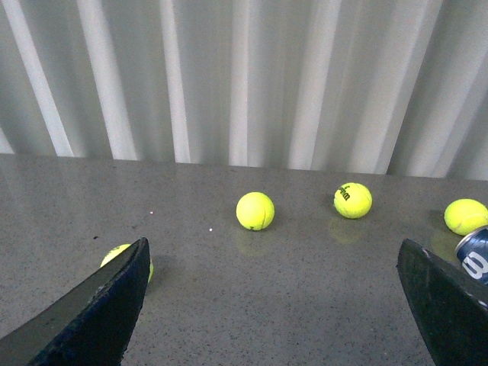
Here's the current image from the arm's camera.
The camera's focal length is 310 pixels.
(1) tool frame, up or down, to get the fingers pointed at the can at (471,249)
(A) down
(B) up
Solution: (A)
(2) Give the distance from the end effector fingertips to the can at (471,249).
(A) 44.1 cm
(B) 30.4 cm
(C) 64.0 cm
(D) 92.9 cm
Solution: (A)
